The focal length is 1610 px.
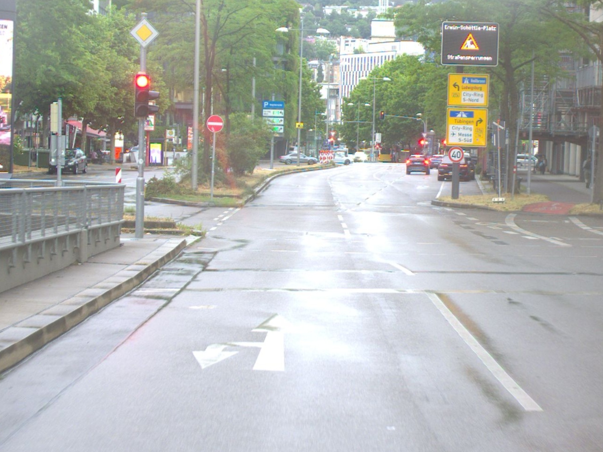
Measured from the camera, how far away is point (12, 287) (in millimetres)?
17845

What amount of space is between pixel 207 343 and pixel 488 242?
64.6 ft

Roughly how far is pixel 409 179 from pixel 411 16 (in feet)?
21.3

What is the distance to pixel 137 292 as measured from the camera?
66.8 ft

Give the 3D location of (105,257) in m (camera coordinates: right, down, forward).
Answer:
(-2.93, 0.47, 24.13)

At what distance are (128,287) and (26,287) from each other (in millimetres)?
1838

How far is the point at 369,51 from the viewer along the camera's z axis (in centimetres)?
5942

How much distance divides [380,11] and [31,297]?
4339 centimetres

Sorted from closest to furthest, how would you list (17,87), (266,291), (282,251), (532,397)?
1. (532,397)
2. (266,291)
3. (282,251)
4. (17,87)

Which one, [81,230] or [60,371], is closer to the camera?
[60,371]

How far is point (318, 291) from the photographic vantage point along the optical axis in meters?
20.7

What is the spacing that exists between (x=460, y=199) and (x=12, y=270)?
135 ft

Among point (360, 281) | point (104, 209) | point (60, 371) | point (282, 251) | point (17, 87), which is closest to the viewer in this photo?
point (60, 371)

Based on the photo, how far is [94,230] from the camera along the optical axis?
23457mm

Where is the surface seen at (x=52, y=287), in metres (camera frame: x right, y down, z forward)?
(-2.84, 0.69, 18.40)

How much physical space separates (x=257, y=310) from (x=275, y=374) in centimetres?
527

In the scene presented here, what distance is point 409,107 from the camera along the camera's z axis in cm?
5962

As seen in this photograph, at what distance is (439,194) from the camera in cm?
5966

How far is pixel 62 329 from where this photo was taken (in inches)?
582

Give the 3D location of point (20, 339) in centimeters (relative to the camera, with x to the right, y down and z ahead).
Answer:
(-230, 92, 1325)

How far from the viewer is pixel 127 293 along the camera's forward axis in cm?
1973

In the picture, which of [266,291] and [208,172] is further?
[208,172]

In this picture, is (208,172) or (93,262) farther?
(208,172)
